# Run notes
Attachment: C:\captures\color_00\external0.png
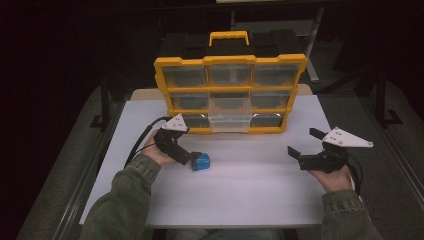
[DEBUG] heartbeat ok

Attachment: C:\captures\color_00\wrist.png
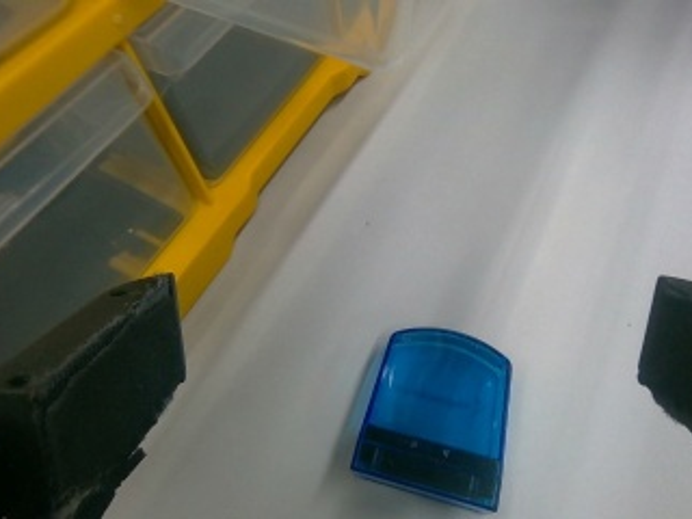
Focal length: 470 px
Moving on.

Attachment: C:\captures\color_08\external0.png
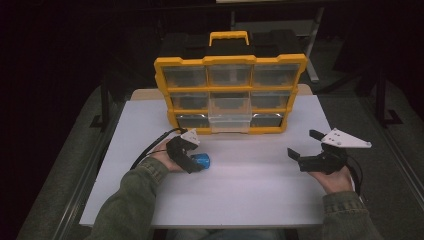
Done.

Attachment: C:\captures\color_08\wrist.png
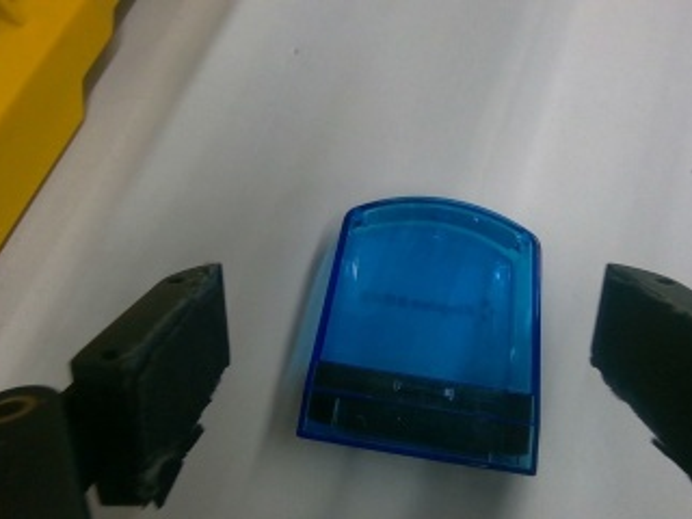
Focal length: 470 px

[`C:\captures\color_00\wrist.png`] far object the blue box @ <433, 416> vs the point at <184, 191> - The point at <184, 191>
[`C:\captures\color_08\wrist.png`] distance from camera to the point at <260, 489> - 12 cm
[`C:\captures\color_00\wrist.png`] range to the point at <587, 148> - 25 cm
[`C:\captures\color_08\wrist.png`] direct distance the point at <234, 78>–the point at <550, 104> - 10 cm
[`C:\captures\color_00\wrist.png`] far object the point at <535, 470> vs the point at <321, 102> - The point at <321, 102>
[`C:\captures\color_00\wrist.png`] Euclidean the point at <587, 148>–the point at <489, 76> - 8 cm
